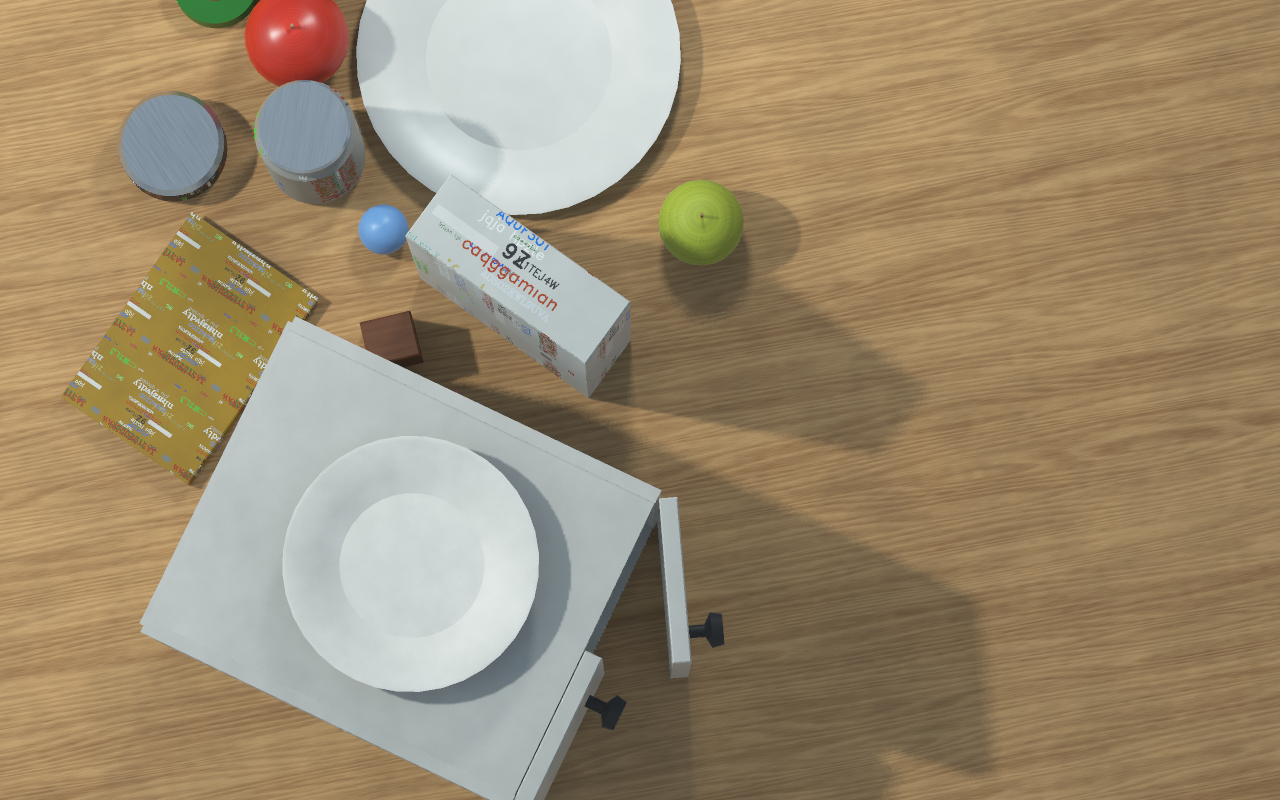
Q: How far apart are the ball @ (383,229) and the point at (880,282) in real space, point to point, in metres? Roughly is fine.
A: around 0.4 m
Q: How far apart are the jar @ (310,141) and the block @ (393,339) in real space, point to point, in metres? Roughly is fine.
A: around 0.2 m
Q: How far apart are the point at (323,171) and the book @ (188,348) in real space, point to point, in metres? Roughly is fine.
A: around 0.2 m
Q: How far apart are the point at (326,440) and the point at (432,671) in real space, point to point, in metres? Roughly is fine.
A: around 0.2 m
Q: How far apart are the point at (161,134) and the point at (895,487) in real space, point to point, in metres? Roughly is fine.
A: around 0.6 m
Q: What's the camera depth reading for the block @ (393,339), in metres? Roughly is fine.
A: around 3.3 m
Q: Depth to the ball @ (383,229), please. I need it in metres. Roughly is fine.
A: around 3.3 m
